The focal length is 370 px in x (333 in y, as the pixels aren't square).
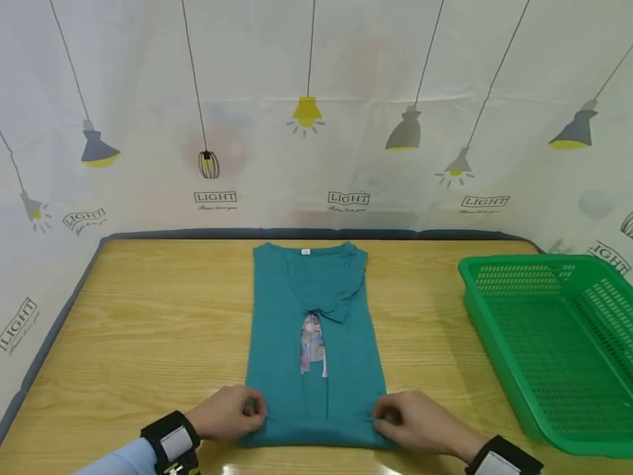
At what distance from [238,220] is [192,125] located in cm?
26.8

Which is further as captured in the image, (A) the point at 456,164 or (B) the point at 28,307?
(A) the point at 456,164

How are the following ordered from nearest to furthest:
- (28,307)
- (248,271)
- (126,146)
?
1. (28,307)
2. (126,146)
3. (248,271)

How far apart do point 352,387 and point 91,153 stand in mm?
636

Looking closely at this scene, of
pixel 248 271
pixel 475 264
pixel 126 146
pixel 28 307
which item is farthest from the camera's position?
pixel 248 271

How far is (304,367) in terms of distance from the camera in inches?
24.86

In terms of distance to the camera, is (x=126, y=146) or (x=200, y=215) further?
(x=200, y=215)

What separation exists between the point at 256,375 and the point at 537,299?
0.550m

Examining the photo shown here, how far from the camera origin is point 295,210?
841 millimetres

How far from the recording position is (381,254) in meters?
0.849

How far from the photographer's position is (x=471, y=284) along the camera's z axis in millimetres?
669

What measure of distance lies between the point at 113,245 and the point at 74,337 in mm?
259

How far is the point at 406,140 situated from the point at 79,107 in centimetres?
57.2

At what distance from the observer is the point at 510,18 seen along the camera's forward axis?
57.9 centimetres

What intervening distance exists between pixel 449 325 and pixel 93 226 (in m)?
0.770

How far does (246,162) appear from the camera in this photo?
729 mm

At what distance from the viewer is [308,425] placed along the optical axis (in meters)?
0.554

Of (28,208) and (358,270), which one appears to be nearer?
(28,208)

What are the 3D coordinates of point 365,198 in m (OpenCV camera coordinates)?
(0.102, -0.095, 0.818)

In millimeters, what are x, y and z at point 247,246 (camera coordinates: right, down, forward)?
(-161, 23, 843)

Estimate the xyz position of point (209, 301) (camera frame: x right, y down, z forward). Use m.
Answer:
(-0.216, 0.144, 0.719)

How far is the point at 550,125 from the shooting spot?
70.1 cm

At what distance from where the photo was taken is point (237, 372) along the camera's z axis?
0.614 metres
